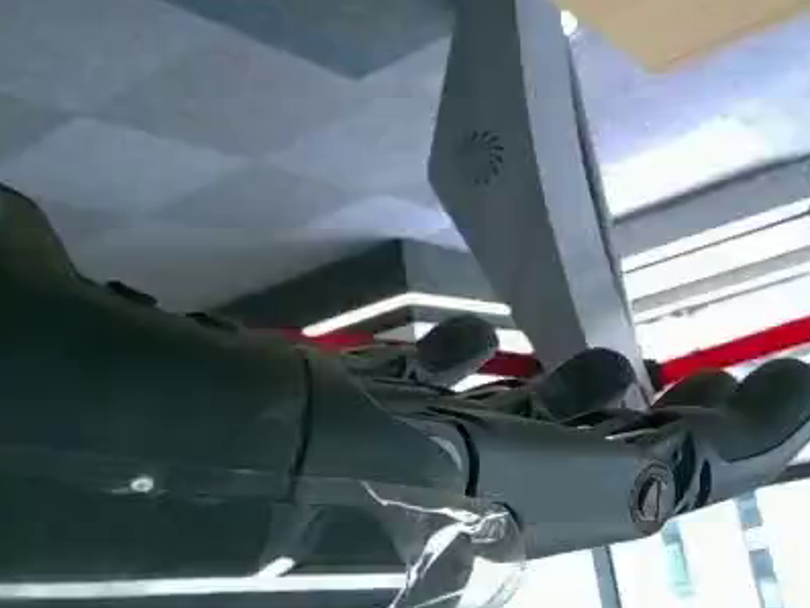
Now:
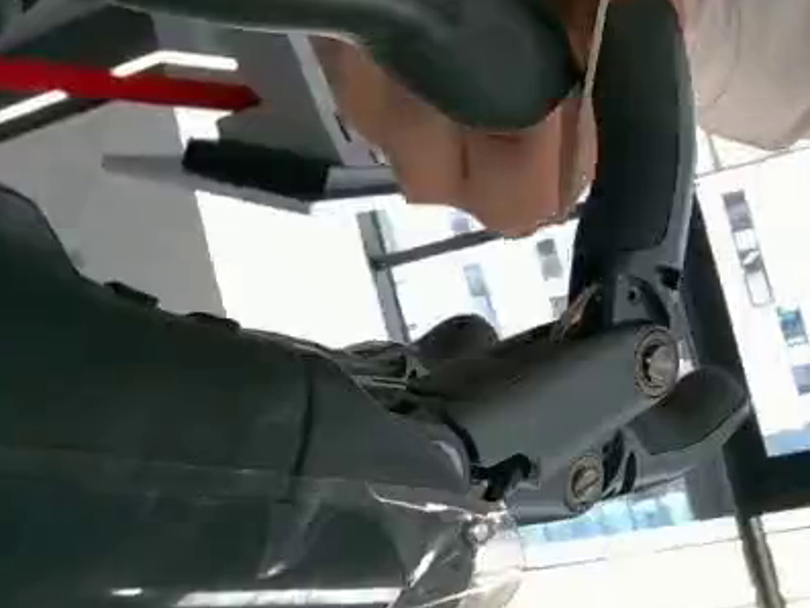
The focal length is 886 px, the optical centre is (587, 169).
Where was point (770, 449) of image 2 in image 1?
out of view
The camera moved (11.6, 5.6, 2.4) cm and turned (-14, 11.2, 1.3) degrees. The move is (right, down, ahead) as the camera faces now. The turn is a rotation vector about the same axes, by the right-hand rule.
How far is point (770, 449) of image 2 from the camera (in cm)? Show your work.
Match in image 1: out of view, so can't triangulate
Depth by eye ≈ 357.1 cm
